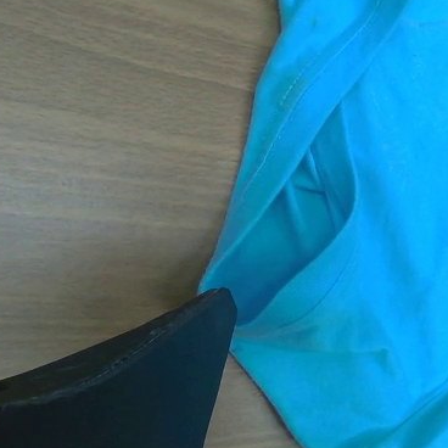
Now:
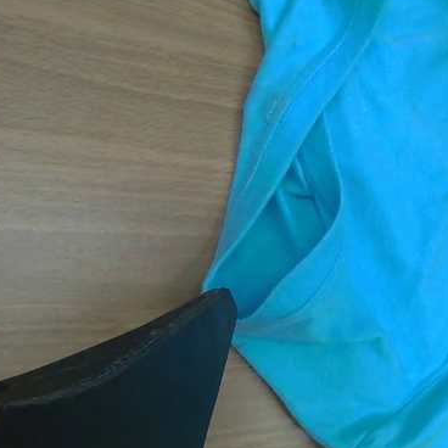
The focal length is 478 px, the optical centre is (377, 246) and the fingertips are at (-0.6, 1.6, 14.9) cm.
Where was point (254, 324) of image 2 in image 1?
[254, 330]
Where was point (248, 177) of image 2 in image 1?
[256, 167]
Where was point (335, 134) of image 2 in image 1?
[352, 125]
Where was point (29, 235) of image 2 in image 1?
[10, 219]
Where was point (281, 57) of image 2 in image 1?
[300, 37]
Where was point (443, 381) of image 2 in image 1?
[447, 397]
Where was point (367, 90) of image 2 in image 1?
[388, 79]
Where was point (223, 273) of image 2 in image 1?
[222, 271]
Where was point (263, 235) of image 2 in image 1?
[268, 232]
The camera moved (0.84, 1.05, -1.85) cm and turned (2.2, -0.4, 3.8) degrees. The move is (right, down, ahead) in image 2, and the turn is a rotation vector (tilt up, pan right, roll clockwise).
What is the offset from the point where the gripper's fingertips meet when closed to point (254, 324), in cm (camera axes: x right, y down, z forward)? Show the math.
In image 1: (254, 330)
Lens distortion: small
Corrected for the turn = (254, 330) rotated by (-2.2, 0.4, -3.8) degrees = (263, 357)
Shift in y = 357 - 324 = 33 px
Pixels from centre = 357 - 246 = 111 px
Depth = (focal length * move down - pixels from centre * move ahead) / shift = (478 * 1.05 - 111 * (-1.85)) / 33 = (501.9 - (-205.35)) / 33 = 707.25 / 33 = 21.4 cm
Right of the camera = (x - centre x) * depth / focal length = (254 - 377) * 21.4 / 478 = -5.5 cm
Down from the camera = (y - centre y) * depth / focal length = (324 - 246) * 21.4 / 478 = 3.5 cm
Offset = (right, down, depth) - fingertips = (-5.5, 3.5, 21.4) - (-0.6, 1.6, 14.9) = (-4.9, 1.9, 6.5) cm
Between the fingers? no
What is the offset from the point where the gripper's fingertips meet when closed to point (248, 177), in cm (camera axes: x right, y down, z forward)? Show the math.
In image 1: (256, 167)
Lens distortion: small
Corrected for the turn = (256, 167) rotated by (-2.2, 0.4, -3.8) degrees = (256, 194)
Shift in y = 194 - 177 = 17 px
Pixels from centre = 194 - 246 = -52 px
Depth = (focal length * move down - pixels from centre * move ahead) / shift = (478 * 1.05 - (-52) * (-1.85)) / 17 = (501.9 - 96.2) / 17 = 405.7 / 17 = 23.9 cm
Right of the camera = (x - centre x) * depth / focal length = (248 - 377) * 23.9 / 478 = -6.5 cm
Down from the camera = (y - centre y) * depth / focal length = (177 - 246) * 23.9 / 478 = -3.4 cm
Offset = (right, down, depth) - fingertips = (-6.5, -3.4, 23.9) - (-0.6, 1.6, 14.9) = (-5.9, -5.0, 9.0) cm
Between the fingers? no
